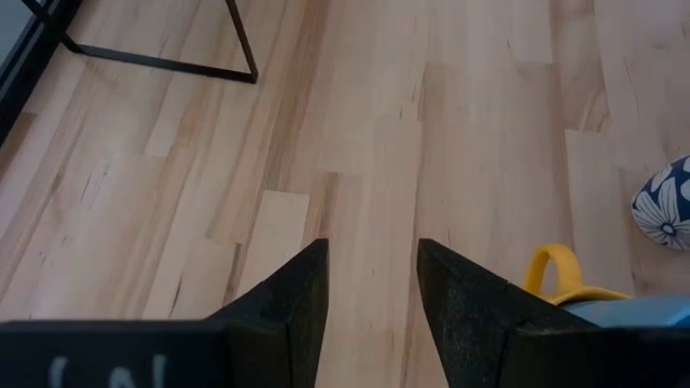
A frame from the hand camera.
1. How far is the point at (x=457, y=292) from me, looking through this camera in millimeters?
Approximately 77 mm
2. Who's farther from the camera here, the point at (x=279, y=220) or the point at (x=93, y=352)?
The point at (x=279, y=220)
3. How far away does the point at (x=207, y=218) sit from the point where this was shot in millimeters?
Approximately 302 mm
4. How far is the point at (x=457, y=292) located from the point at (x=207, y=218) in millimeters?
Approximately 268 mm
